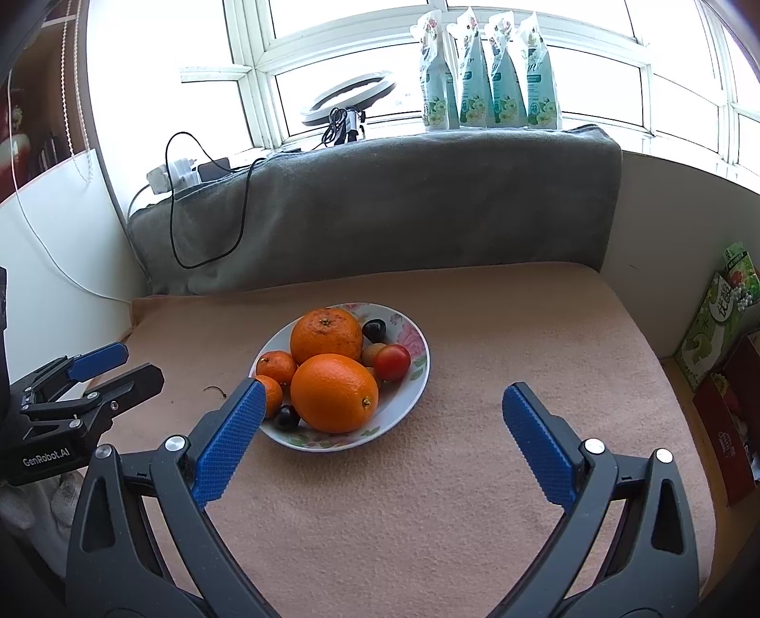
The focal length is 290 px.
<question>Which has the lower depth value, the floral plate at <399, 398> or the tangerine at <333, 393>?</question>
<answer>tangerine</answer>
<question>Hey, how wide's the red tomato at <392, 361>? (in millimetres)</question>
<answer>30</answer>
<question>For my depth test, please say which of the red tomato at <392, 361> and the dark round fruit at <373, 329> is the farther object.</question>
<answer>dark round fruit</answer>
